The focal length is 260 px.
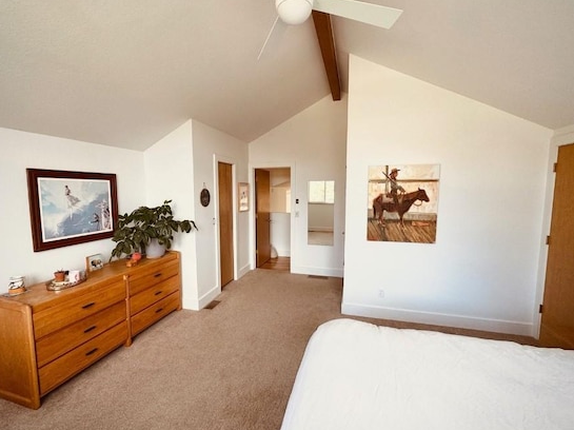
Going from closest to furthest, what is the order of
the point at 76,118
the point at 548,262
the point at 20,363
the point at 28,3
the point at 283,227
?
the point at 28,3, the point at 20,363, the point at 76,118, the point at 548,262, the point at 283,227

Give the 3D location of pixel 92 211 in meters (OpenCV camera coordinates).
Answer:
(-2.04, -0.04, 2.64)

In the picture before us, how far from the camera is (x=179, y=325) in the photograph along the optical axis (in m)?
2.95

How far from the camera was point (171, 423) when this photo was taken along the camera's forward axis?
170 cm

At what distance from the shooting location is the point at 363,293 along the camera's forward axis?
3.24 meters

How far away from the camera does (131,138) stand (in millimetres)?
2922

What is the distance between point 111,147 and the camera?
2.87 m

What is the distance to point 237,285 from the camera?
428 centimetres

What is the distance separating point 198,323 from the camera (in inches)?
119

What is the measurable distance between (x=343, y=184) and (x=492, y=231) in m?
2.29

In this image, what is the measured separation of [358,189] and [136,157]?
9.17 ft

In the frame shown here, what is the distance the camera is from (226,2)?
1.92 meters

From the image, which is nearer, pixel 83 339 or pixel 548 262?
pixel 83 339

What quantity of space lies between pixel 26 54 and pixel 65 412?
7.79 ft

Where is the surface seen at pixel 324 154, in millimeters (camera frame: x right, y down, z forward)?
(670, -1085, 4701)

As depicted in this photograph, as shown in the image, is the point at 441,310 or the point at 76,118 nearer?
the point at 76,118

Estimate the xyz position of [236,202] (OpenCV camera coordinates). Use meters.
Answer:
(-0.90, -0.21, 4.53)

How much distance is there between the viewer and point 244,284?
14.2 ft

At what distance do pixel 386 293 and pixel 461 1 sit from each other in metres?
2.72

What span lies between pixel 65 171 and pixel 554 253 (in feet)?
15.5

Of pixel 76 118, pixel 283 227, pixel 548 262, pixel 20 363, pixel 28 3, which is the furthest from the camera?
pixel 283 227

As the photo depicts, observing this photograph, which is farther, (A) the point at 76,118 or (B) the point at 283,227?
(B) the point at 283,227

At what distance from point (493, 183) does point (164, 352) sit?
3.75 metres
